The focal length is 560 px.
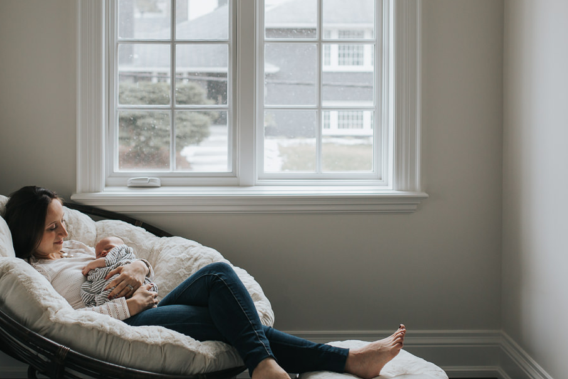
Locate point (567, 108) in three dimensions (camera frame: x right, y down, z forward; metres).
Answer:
(1.04, -0.30, 2.06)

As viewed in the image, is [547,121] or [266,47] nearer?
[547,121]

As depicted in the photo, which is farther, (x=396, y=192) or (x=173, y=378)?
(x=396, y=192)

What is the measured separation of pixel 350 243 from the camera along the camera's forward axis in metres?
2.62

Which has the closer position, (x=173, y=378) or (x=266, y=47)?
(x=173, y=378)

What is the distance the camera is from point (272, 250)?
261 centimetres

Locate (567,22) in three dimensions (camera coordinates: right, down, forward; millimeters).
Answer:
(1040, -616, 2043)

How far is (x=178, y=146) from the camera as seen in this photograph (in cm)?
271

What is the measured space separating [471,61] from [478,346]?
1.34 meters

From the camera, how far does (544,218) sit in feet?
7.49

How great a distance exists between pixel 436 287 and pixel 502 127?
815 millimetres

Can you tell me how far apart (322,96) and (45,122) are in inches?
51.5

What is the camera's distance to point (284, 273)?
2620mm

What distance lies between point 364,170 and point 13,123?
1669mm

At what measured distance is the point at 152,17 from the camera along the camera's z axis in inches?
104

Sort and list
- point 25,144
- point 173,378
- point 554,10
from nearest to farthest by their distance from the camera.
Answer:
point 173,378 → point 554,10 → point 25,144

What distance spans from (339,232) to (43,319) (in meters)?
1.37

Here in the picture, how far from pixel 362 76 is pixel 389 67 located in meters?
0.14

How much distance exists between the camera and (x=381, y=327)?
8.77 feet

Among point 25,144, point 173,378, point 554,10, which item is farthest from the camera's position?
point 25,144

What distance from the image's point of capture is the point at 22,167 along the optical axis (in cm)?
252

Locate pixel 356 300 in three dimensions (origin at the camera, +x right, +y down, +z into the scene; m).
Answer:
(0.34, 0.52, 2.65)

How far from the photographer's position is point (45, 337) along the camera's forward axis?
1649 millimetres
